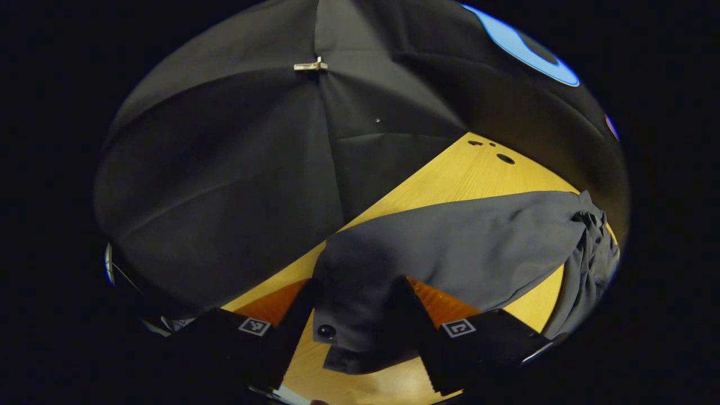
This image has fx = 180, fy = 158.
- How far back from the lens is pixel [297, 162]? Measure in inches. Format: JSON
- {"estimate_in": 17.5}
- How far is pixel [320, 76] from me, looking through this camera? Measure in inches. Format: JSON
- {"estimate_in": 14.1}
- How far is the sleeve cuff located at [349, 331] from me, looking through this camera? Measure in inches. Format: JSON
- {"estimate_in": 4.5}
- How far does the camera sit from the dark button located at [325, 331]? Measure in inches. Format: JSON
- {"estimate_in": 4.5}
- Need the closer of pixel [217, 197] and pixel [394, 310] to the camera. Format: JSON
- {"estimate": "pixel [394, 310]"}
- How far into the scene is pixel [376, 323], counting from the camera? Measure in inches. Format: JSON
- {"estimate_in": 4.7}
